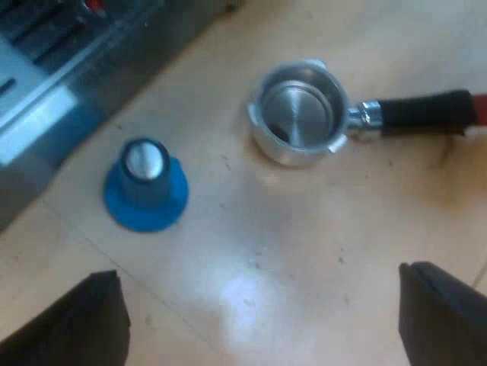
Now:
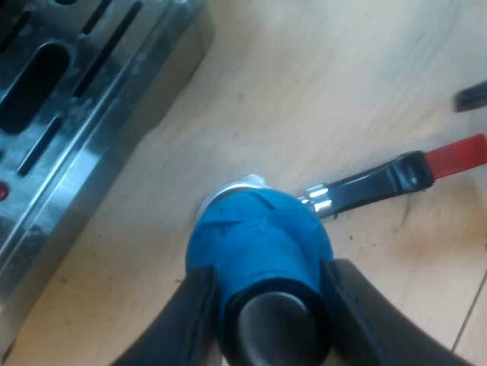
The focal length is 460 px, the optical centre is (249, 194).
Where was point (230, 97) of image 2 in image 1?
[301, 14]
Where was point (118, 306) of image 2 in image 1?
hidden
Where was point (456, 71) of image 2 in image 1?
out of view
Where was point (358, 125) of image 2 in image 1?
[413, 68]
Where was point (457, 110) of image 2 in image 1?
out of view
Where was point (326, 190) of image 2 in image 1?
[379, 106]
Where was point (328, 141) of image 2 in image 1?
[383, 74]
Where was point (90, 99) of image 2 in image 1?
out of view
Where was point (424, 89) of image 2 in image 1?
[476, 53]
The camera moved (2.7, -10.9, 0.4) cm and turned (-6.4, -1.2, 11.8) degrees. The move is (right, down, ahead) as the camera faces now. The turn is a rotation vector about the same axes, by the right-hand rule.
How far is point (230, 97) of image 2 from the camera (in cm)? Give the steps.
Match in image 1: (301, 14)
Lens distortion: small
With the camera's turn undone = (301, 14) rotated by (6.4, 1.2, -11.8) degrees = (268, -57)
Parallax in y = -57 - 97 = -154 px
Pixels from centre = -57 - 194 = -251 px
Depth = (focal length * move down - pixels from centre * move ahead) / parallax = (460 * (-10.9) - (-251) * 0.4) / (-154) = (-5014 - (-100.4)) / (-154) = -4913.6 / (-154) = 31.9 cm
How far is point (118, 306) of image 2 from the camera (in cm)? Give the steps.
Match in image 1: hidden, so can't triangulate
Depth ≈ 29.0 cm
